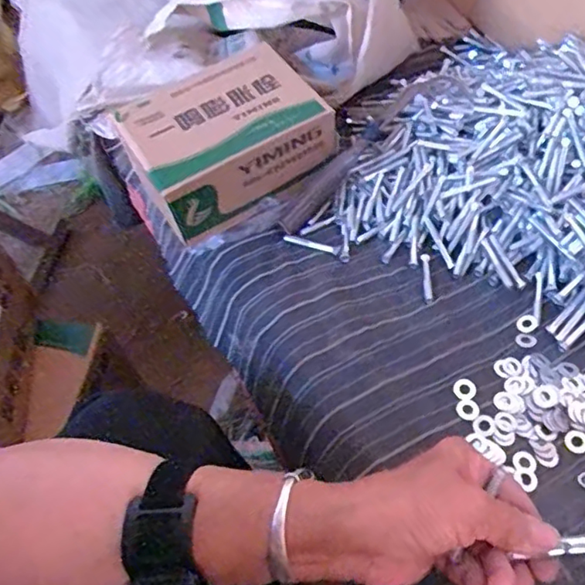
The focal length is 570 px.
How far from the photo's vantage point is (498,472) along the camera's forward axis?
12.69 inches

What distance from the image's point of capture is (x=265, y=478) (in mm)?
317

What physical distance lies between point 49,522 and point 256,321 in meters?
0.234

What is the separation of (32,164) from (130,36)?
0.706 m

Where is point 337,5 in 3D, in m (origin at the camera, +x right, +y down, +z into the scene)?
(0.053, -0.327, 0.643)

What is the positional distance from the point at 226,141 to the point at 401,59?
0.306 meters

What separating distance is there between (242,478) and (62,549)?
9.4 centimetres

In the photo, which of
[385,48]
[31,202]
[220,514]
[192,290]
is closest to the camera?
[220,514]

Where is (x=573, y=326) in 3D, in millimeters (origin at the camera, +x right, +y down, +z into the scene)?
(236, 29, 457)

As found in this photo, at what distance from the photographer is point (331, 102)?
642 millimetres

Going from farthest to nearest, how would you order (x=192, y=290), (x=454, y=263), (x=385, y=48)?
(x=385, y=48) → (x=192, y=290) → (x=454, y=263)

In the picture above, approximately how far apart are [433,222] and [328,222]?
104 millimetres

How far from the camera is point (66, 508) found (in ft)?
1.042

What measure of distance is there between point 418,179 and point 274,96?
162 mm

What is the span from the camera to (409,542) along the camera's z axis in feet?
0.955

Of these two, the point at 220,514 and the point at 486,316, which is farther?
the point at 486,316

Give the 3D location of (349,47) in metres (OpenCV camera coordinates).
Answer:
(0.067, -0.279, 0.640)

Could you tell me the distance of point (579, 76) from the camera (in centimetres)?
51.3

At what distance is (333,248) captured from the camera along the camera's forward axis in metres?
0.540

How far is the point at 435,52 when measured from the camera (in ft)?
2.409

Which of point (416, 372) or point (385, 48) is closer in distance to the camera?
point (416, 372)

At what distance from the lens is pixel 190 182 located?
51.6cm

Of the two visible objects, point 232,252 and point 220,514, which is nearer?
point 220,514
